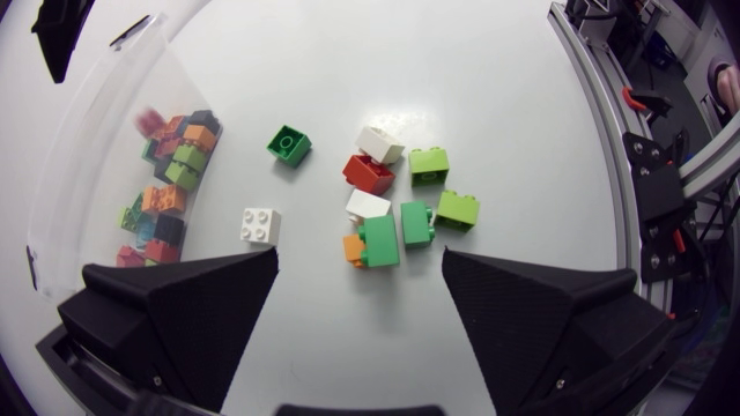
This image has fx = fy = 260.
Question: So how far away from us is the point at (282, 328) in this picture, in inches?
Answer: 8.1 in.

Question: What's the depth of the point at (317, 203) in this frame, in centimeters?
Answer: 24.4 cm.

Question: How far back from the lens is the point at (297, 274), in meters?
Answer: 0.223 m.

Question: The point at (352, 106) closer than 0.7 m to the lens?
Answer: Yes.

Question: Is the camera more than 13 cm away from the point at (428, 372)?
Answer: Yes.

